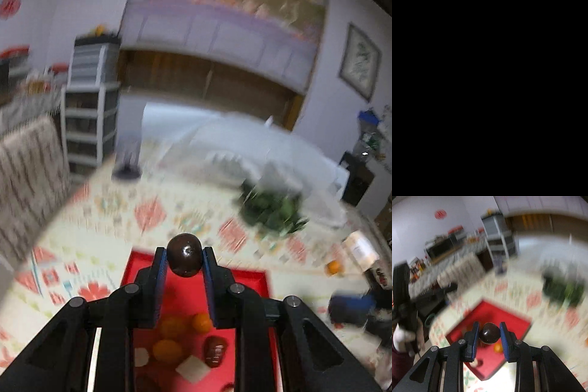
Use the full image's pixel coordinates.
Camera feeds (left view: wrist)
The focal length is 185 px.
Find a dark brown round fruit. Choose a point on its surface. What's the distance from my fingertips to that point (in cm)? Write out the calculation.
Where the fingertips would meet: pixel (184, 252), depth: about 13.1 cm
Dark brown round fruit: pixel (184, 255), depth: about 10.8 cm
Forward = object depth - fingertip depth = 10.8 - 13.1 = -2.3 cm
Right of the fingertips: about 0.0 cm
Down from the fingertips: about -0.4 cm
Straight-line distance = sqrt(forward^2 + right^2 + down^2) = sqrt((-2.3)^2 + 0.0^2 + (-0.4)^2) = 2.3 cm
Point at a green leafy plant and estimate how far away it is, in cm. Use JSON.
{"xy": [271, 208], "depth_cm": 40.1}
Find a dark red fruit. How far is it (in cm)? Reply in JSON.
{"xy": [214, 351], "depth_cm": 17.8}
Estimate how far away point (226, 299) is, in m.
0.074
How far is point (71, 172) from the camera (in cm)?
143.5
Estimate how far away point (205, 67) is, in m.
1.166
